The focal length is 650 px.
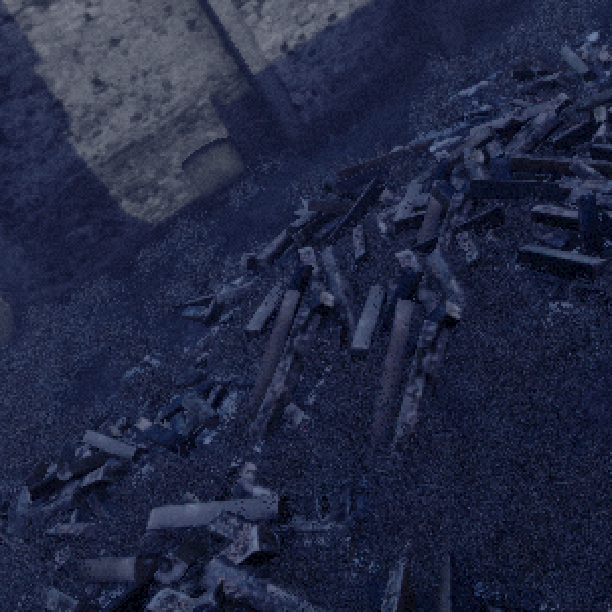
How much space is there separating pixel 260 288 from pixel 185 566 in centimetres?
538

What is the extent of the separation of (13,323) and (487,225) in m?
13.4

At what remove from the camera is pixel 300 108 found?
15318mm

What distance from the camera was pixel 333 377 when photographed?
707 cm

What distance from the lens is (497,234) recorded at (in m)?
7.58

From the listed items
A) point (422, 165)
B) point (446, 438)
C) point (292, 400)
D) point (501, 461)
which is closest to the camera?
point (501, 461)

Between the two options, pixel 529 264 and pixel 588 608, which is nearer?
pixel 588 608

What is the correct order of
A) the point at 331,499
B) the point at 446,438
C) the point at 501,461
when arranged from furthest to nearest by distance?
the point at 331,499
the point at 446,438
the point at 501,461

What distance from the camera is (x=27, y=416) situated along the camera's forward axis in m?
11.1

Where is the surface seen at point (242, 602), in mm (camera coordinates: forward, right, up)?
(5360, -454, -2297)

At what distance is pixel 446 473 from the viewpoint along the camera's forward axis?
5131mm

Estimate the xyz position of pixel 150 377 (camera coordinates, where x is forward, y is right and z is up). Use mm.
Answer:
(9713, -2129, -987)

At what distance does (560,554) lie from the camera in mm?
4257

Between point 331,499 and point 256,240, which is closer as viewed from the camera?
point 331,499

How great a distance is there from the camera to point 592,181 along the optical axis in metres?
7.25

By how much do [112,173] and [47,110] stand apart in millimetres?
1797

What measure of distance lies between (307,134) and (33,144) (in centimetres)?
591

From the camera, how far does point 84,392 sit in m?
11.8

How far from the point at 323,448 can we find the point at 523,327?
2.28 metres

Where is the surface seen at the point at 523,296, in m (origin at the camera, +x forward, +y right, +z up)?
(6.54, 2.29, 0.10)

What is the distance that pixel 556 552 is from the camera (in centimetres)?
434

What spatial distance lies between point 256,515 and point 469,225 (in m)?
4.17

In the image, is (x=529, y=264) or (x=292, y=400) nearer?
(x=529, y=264)
